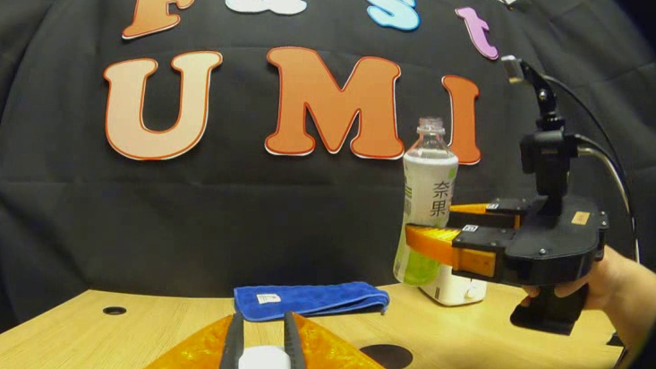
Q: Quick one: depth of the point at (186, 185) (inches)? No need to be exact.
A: 24
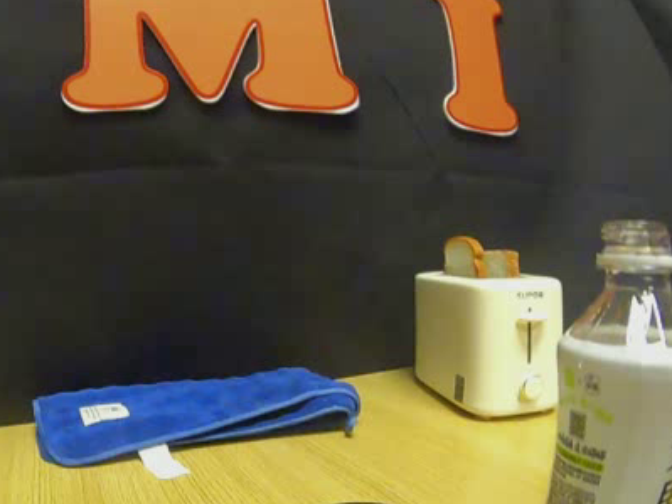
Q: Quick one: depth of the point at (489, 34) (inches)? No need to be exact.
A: 31
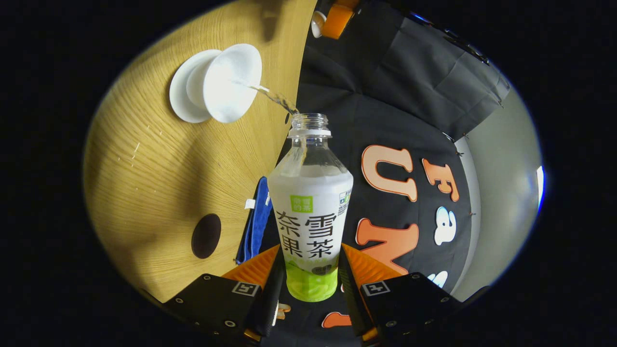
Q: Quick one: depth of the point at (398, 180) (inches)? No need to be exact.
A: 24
